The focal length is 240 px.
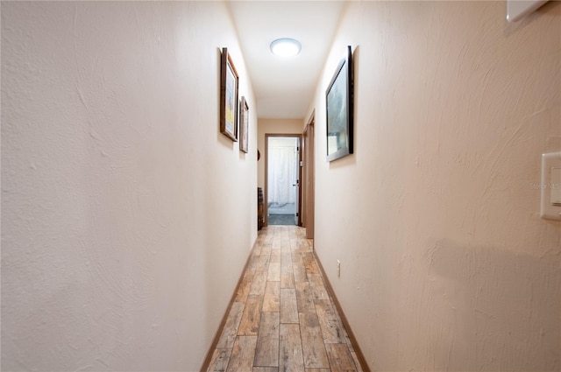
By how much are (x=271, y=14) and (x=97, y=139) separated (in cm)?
189

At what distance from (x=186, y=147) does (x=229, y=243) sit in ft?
3.55

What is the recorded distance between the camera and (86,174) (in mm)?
510

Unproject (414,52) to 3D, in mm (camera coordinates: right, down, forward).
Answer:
(479, -477, 873)

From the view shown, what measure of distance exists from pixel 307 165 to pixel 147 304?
3.81 meters

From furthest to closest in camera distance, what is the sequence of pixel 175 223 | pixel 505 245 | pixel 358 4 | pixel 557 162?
pixel 358 4
pixel 175 223
pixel 505 245
pixel 557 162

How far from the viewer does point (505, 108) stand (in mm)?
522

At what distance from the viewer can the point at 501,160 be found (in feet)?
1.74

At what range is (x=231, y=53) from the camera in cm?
196

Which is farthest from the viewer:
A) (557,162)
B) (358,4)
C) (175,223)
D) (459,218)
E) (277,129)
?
(277,129)

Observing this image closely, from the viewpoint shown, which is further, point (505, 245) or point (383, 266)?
point (383, 266)

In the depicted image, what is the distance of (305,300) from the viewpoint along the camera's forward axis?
212 cm

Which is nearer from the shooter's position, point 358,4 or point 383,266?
point 383,266

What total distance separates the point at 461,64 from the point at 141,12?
90 cm

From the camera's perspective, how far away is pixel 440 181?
2.40ft

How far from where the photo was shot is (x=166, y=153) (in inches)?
34.4

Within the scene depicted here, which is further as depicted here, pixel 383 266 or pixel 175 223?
pixel 383 266

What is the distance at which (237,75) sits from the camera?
2105mm

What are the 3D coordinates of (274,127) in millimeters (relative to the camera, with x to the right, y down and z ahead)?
(-121, -1246, 5168)

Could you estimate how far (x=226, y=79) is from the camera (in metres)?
1.66

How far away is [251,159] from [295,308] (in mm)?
2002

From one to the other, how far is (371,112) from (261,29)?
56.2 inches

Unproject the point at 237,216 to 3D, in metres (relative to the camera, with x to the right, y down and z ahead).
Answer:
(-0.41, 0.29, 2.31)
